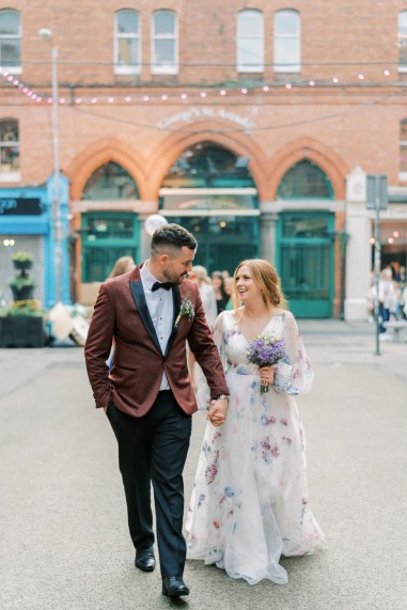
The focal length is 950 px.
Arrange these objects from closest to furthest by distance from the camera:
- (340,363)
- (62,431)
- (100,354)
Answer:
(100,354) → (62,431) → (340,363)

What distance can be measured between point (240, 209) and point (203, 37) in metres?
5.54

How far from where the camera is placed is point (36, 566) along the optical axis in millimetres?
5356

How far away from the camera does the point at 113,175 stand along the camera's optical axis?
30077mm

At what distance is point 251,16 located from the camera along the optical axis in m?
30.1

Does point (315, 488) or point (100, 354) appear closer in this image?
point (100, 354)

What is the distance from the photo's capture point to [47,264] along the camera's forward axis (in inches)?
1177

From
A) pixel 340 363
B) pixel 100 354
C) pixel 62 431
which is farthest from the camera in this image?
pixel 340 363

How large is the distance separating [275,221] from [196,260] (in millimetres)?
2805

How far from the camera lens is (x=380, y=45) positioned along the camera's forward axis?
1179 inches

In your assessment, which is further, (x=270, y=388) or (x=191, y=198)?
(x=191, y=198)

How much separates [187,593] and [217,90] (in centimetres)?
2627

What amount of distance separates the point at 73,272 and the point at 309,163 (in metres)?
8.16

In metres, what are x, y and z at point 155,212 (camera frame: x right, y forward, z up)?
(-1.50, 29.76, 2.90)

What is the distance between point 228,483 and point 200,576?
0.55 metres

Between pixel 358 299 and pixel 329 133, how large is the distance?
17.3ft

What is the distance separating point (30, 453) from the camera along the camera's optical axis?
8.80 meters

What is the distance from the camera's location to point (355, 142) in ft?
97.5

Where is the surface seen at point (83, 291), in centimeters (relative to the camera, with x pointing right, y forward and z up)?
(-374, 2979, 43)

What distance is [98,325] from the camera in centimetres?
505

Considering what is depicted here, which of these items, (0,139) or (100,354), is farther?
(0,139)

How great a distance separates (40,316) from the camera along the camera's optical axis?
20.8 metres

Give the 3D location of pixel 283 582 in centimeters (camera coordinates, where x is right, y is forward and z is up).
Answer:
(42, 505, -147)
